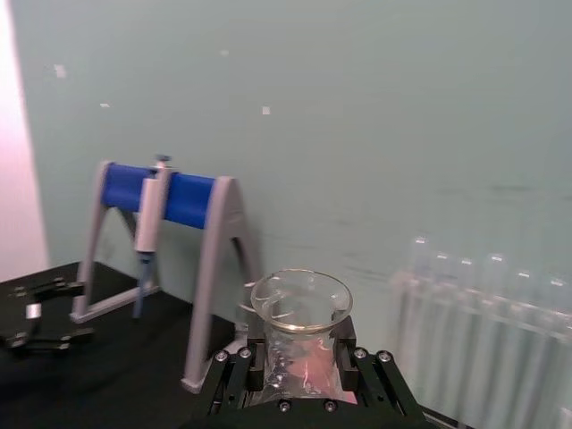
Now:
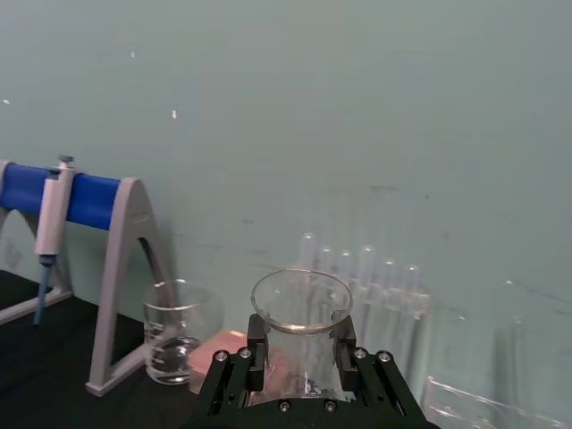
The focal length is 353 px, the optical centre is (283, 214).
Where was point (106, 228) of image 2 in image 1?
[201, 227]
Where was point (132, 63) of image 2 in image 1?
[225, 60]
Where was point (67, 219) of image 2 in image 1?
[164, 217]
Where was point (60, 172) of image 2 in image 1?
[157, 171]
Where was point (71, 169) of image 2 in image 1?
[168, 168]
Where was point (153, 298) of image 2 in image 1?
[241, 299]
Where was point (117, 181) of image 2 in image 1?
[211, 180]
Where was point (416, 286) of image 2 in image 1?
[559, 304]
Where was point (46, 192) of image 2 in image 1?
[145, 191]
